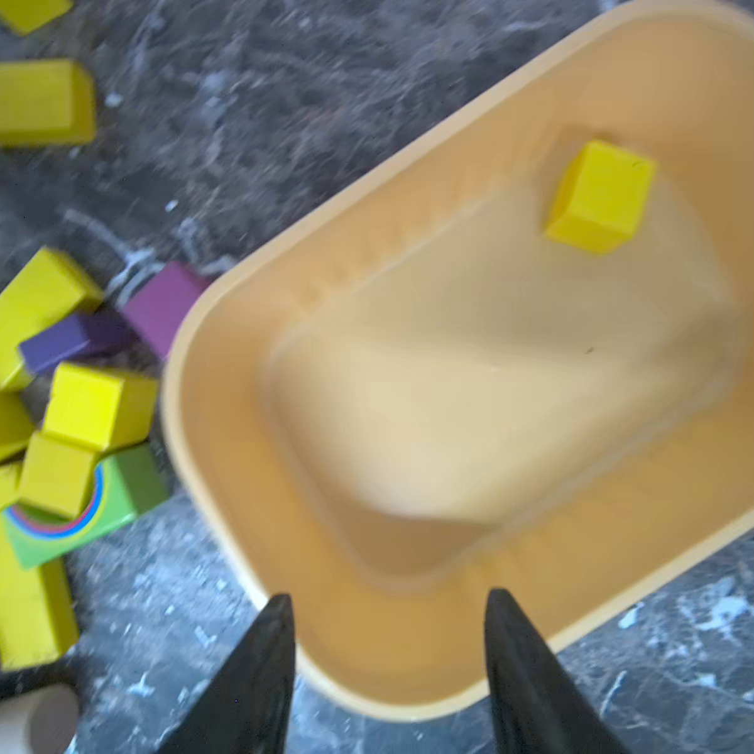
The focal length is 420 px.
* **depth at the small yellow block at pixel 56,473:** 7.4 inches
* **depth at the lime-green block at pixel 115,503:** 7.4 inches
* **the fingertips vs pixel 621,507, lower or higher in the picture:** lower
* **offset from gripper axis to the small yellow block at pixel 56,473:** 5.9 inches to the left / 1.3 inches down
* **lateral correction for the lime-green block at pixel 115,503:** left
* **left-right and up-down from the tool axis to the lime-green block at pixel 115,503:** 4.8 inches to the left / 1.7 inches down
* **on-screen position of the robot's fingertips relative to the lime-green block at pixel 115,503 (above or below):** below
